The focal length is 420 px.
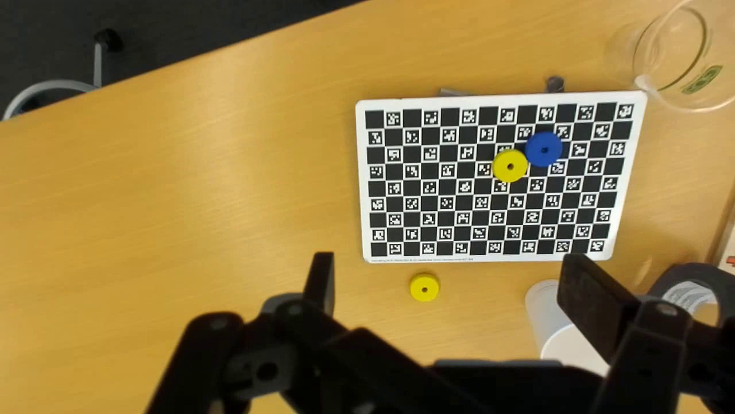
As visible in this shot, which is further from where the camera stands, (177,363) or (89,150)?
(89,150)

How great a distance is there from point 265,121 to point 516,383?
436mm

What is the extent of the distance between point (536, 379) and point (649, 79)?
0.458 m

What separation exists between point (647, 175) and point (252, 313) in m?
0.515

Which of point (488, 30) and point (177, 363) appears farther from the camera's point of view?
point (488, 30)

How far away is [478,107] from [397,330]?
30.9 cm

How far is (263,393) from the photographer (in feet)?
0.377

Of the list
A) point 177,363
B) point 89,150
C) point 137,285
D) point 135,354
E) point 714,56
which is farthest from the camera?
point 135,354

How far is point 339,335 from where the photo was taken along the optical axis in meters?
0.097

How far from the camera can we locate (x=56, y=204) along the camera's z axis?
532 millimetres

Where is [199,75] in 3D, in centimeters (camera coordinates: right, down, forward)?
(-18.6, -14.8, 46.3)

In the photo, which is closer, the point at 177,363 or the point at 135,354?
the point at 177,363

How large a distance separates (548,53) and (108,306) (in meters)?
0.638

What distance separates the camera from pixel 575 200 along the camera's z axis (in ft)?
1.582

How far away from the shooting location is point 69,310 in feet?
1.940

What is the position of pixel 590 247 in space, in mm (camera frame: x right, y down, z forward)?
(264, 45, 504)

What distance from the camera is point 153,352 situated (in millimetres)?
610

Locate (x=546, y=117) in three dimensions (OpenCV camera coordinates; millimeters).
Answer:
(188, -98, 446)

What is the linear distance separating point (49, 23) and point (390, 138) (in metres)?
1.612

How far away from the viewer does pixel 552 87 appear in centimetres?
44.2

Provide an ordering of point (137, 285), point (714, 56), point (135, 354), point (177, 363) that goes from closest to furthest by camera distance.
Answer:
point (177, 363) < point (714, 56) < point (137, 285) < point (135, 354)

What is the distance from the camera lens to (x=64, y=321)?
59.9 centimetres

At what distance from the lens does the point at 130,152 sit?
0.500 m
